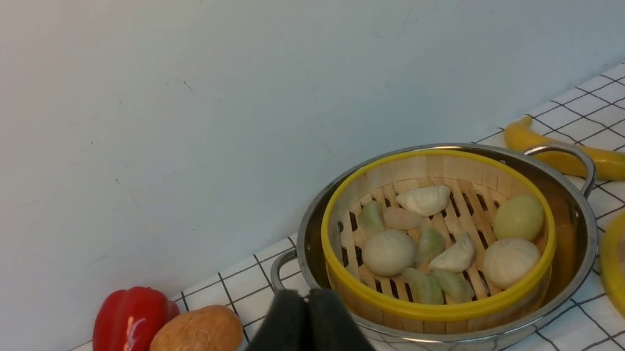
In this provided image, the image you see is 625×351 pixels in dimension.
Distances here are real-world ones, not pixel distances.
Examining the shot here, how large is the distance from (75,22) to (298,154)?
273 millimetres

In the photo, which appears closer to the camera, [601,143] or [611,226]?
[611,226]

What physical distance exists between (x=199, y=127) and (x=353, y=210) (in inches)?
7.14

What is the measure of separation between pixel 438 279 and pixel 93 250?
0.350 meters

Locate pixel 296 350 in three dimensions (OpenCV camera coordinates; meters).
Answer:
(-0.003, 0.029, 0.089)

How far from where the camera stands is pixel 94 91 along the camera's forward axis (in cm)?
49.5

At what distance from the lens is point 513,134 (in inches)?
28.65

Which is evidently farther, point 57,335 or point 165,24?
point 57,335

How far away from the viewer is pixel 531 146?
680mm

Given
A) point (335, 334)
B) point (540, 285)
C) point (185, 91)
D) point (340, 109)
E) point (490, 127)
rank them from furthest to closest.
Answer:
point (490, 127), point (340, 109), point (185, 91), point (540, 285), point (335, 334)

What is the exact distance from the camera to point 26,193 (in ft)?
1.660

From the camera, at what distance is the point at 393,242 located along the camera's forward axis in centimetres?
49.9

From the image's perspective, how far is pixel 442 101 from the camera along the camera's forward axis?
0.704m

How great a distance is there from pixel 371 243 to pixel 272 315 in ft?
1.354

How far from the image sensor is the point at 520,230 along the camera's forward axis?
0.503 metres

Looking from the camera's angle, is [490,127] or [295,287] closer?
[295,287]

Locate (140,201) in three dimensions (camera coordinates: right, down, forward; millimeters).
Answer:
(-179, 27, 565)

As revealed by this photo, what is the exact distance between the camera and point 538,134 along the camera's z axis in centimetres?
70.3

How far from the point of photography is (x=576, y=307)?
513 millimetres

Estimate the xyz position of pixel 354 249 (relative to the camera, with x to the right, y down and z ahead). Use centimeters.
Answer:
(4.0, 7.2, 52.9)

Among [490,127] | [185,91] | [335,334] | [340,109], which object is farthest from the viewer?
[490,127]

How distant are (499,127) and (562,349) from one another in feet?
1.204

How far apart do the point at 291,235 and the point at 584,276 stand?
33.2 centimetres
